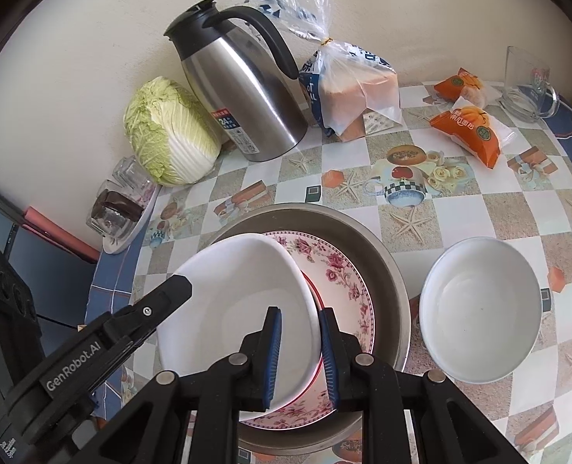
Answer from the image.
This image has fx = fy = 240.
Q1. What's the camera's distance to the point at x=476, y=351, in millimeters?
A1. 142 millimeters

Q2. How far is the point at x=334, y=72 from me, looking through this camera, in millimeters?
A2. 237 millimeters

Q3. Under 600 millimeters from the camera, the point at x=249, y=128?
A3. yes

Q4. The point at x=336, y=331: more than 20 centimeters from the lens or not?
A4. no

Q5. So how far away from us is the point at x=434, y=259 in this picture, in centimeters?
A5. 20.4 centimeters

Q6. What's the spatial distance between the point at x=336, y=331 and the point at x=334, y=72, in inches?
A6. 11.0 inches

